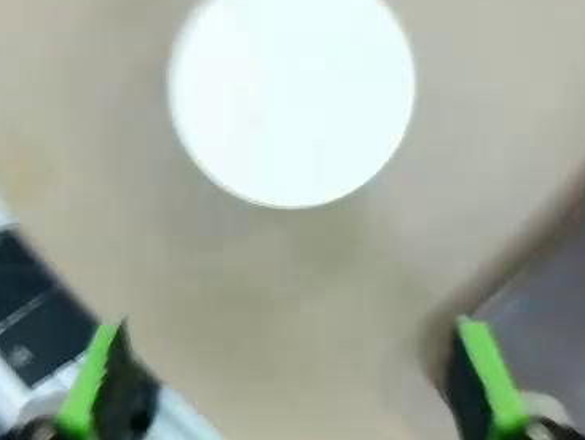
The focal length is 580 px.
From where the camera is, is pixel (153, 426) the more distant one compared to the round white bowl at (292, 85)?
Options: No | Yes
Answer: Yes
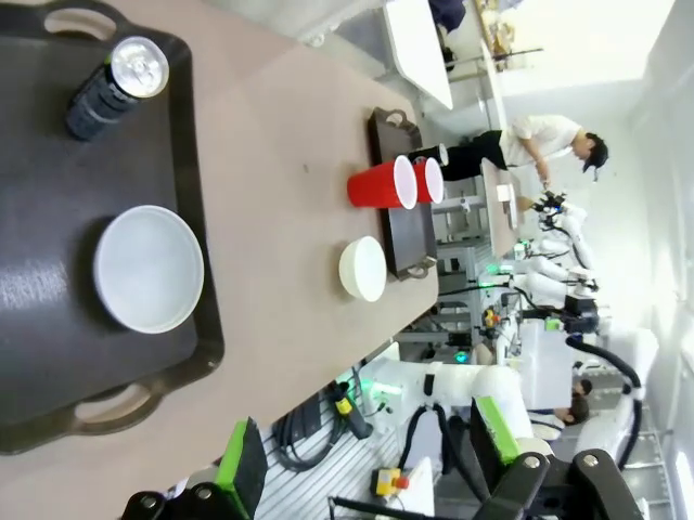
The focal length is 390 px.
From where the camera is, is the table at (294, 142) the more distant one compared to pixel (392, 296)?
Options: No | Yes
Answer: No
